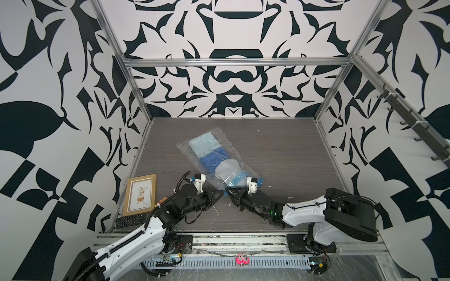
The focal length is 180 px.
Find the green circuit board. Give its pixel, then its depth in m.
(318, 265), 0.716 m
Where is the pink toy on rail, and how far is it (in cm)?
(240, 259), 71.2 cm
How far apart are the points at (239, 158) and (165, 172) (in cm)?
42.0
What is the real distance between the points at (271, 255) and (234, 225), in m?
0.190
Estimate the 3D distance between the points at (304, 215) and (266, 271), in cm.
34.5
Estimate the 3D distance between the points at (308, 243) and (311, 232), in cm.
5.9
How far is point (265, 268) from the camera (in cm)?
70.9
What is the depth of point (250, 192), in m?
0.742
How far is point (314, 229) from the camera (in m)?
0.653
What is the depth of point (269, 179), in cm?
95.2
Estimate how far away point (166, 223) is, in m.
0.575
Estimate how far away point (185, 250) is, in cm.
73.3
